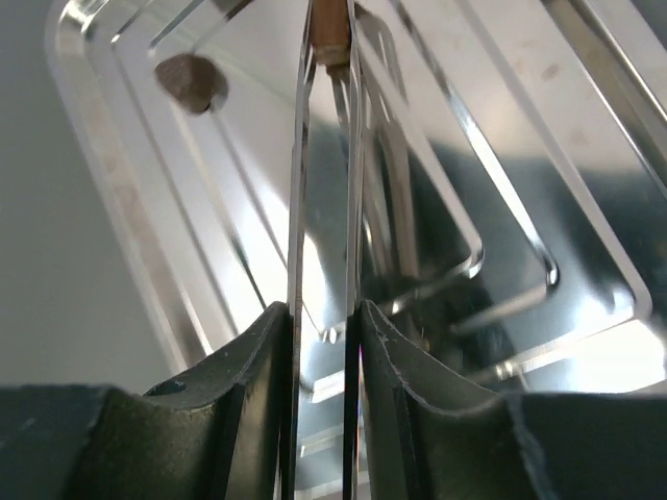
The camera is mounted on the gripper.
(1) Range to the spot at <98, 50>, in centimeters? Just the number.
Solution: 25.1
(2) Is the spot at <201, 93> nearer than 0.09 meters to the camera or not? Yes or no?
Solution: No.
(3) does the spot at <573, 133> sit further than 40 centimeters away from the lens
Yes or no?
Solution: No.
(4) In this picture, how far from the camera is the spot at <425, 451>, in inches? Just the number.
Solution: 2.0
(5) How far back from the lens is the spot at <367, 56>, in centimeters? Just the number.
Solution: 18.8
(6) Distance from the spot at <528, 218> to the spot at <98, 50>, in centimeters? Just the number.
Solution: 26.6
